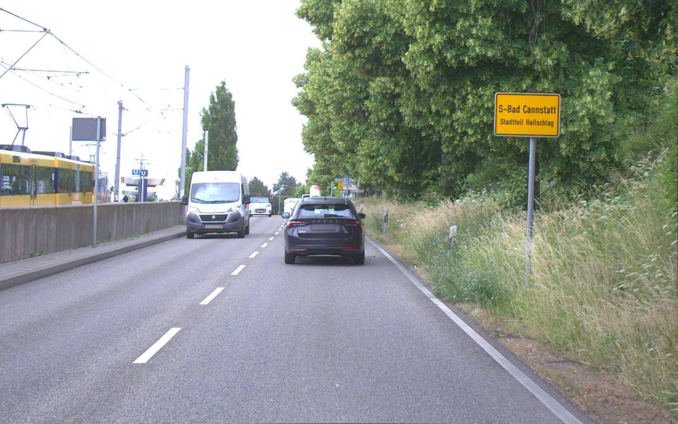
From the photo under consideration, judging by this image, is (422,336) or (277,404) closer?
(277,404)

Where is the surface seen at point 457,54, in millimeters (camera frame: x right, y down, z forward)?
(2196, -2760, 21972)

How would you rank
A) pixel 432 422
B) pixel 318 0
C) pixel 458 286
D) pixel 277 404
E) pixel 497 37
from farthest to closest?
1. pixel 318 0
2. pixel 497 37
3. pixel 458 286
4. pixel 277 404
5. pixel 432 422

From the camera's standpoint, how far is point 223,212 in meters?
43.5

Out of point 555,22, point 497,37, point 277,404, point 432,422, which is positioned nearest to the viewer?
point 432,422

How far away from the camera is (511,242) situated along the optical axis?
60.7ft

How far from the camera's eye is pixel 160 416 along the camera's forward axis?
8355mm

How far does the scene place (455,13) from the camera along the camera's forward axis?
2222cm

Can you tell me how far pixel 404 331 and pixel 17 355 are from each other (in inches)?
176

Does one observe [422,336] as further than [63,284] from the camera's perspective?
No

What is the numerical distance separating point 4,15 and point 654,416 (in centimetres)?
3340

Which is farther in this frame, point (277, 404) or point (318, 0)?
point (318, 0)

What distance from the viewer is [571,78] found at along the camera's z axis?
74.0ft

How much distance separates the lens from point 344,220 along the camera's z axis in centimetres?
2516

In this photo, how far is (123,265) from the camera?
85.2ft

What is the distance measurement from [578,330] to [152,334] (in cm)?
463

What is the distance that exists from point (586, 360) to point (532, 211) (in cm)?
938

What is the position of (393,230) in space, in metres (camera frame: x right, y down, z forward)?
(2.00, 0.81, 42.29)

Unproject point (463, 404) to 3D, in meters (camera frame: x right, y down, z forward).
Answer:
(0.94, 1.45, 9.00)

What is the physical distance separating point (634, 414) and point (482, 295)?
8496mm

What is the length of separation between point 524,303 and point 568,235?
3400 millimetres

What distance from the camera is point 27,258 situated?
2412 centimetres

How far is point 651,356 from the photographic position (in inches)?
400
